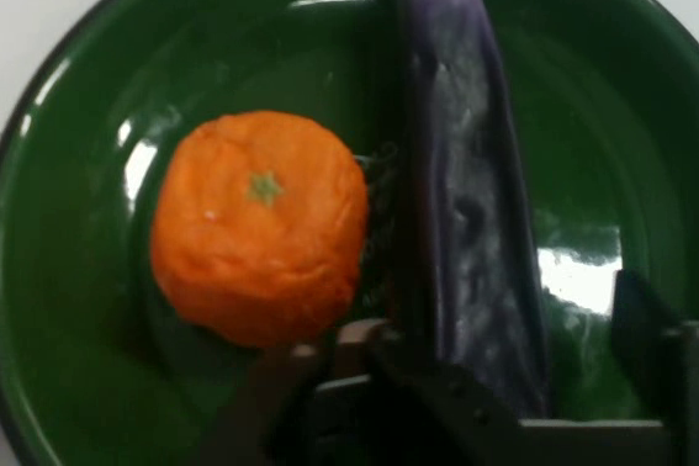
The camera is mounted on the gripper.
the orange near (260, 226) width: 6 cm
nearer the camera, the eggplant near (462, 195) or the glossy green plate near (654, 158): the eggplant
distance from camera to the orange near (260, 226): 18 cm
